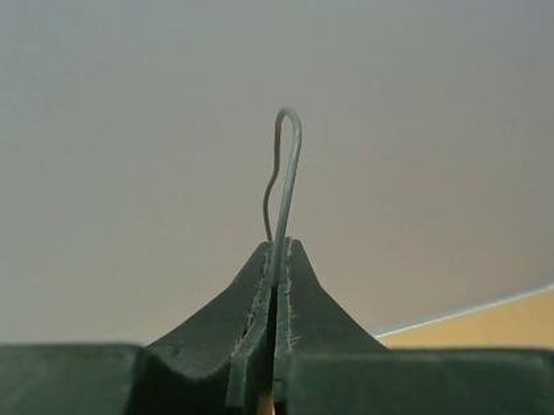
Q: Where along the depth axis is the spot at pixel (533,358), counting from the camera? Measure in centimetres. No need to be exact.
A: approx. 3cm
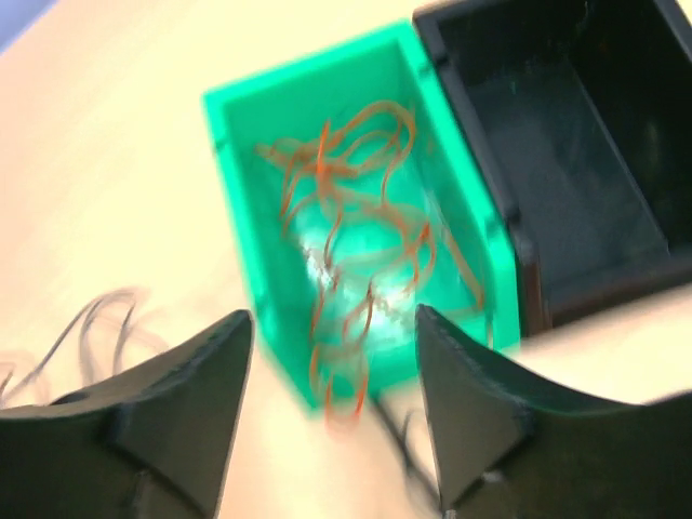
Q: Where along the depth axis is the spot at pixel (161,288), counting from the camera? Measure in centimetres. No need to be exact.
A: approx. 29cm
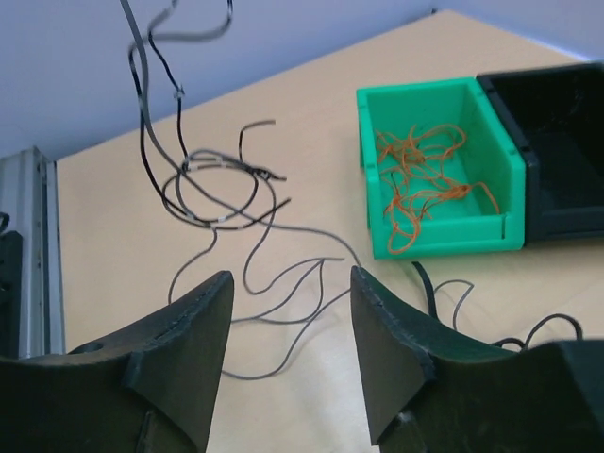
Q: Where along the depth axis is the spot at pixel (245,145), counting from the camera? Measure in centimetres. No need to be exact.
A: approx. 49cm
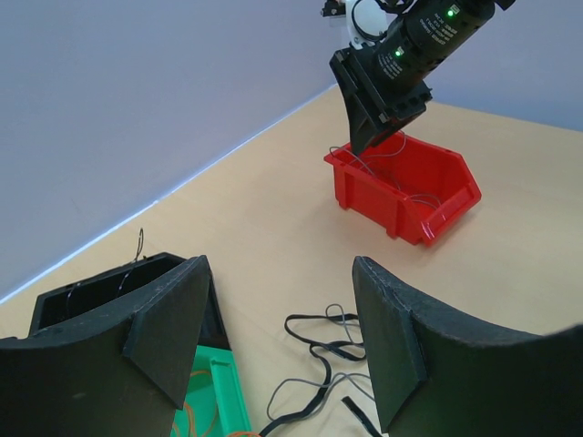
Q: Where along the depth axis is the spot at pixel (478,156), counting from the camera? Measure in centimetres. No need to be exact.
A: approx. 59cm
